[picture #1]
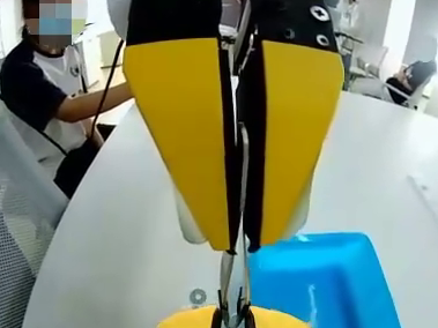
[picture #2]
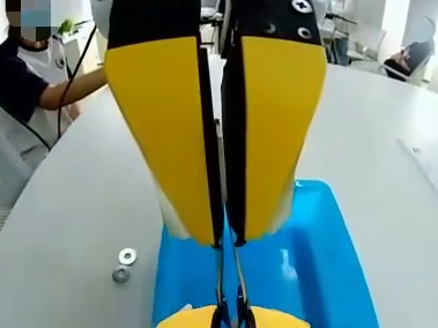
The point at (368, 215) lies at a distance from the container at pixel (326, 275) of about 10 cm.
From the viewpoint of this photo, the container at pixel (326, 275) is 15 cm away.
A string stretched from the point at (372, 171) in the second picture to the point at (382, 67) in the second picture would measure 200 cm.
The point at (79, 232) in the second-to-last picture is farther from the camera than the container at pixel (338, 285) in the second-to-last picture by 5 cm.
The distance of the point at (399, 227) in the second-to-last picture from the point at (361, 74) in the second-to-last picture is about 301 cm.
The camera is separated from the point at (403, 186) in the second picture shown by 25 cm.
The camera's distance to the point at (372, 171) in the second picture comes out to 27 cm.
